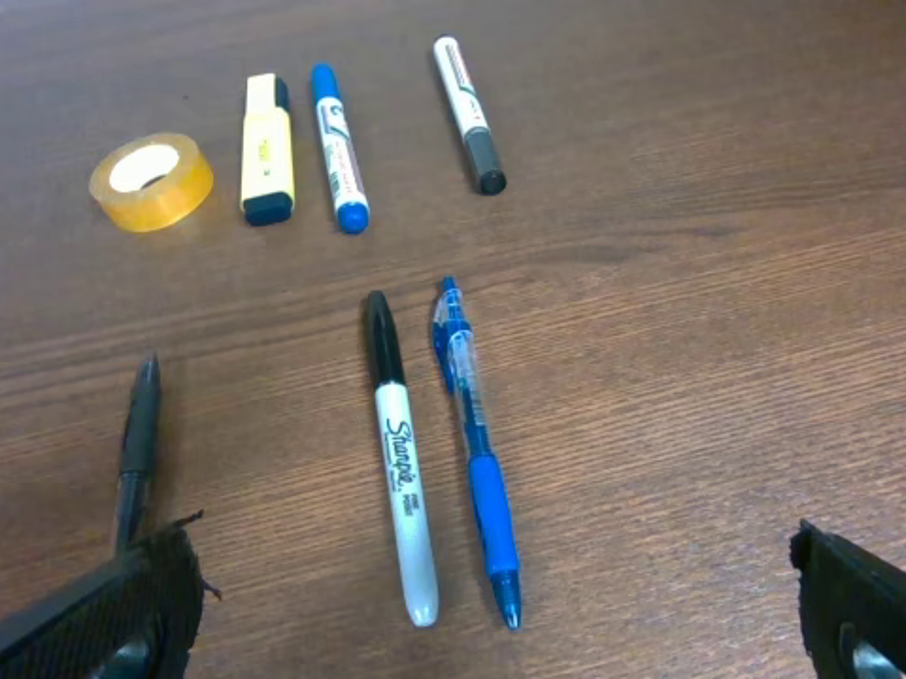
Straight-line range from the fingertips to the yellow highlighter at 267,172: 27 centimetres.
The in-plane displacement between the gripper axis and the yellow tape roll at 153,178 amounts to 18 centimetres to the left and 2 centimetres up.
The lateral shift required before the jaws line up with the white marker at 414,540 is 3 centimetres to the left.
The approach-axis offset between the TCP and the yellow tape roll at 153,178 is 24 centimetres.
For the fingertips to be even with the blue pen at 452,329, the arm must advance 16 centimetres.
